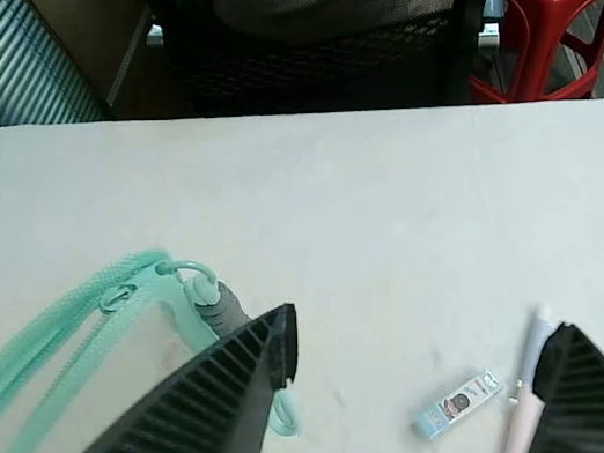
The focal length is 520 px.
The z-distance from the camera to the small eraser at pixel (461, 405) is 0.331 m.
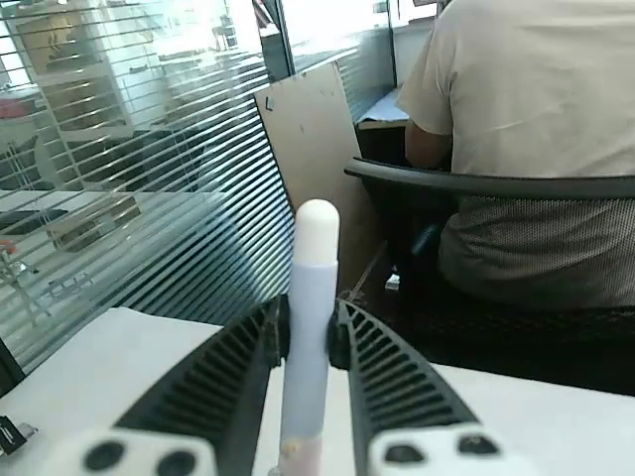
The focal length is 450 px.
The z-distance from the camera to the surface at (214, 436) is 0.082 m.
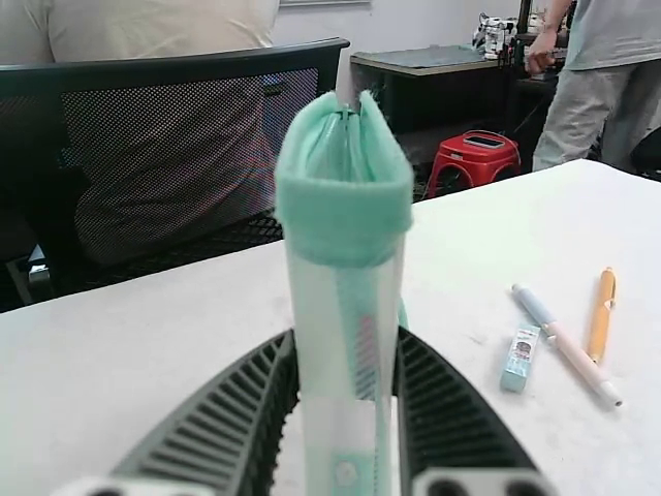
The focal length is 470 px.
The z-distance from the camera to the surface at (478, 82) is 2.760 m.
